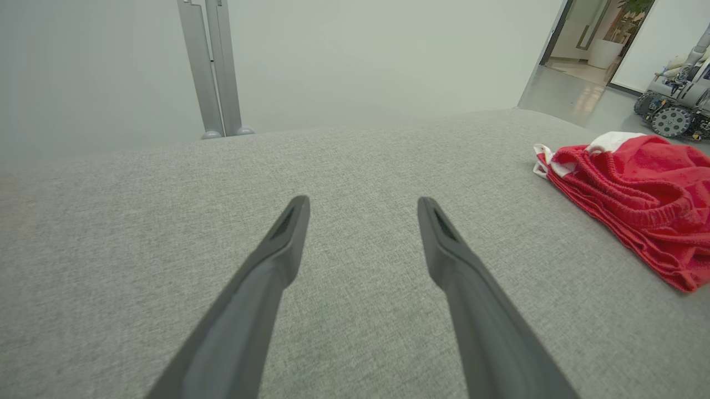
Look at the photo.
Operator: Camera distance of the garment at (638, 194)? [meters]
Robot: 0.213 m
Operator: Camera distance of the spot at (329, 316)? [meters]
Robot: 0.136 m
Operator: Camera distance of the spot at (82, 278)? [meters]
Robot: 0.135 m
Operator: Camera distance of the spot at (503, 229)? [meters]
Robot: 0.207 m
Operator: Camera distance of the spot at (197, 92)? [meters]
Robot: 0.512 m
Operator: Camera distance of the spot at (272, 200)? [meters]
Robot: 0.203 m
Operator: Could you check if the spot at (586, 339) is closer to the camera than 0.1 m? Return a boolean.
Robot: false
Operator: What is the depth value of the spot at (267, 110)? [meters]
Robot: 0.593 m
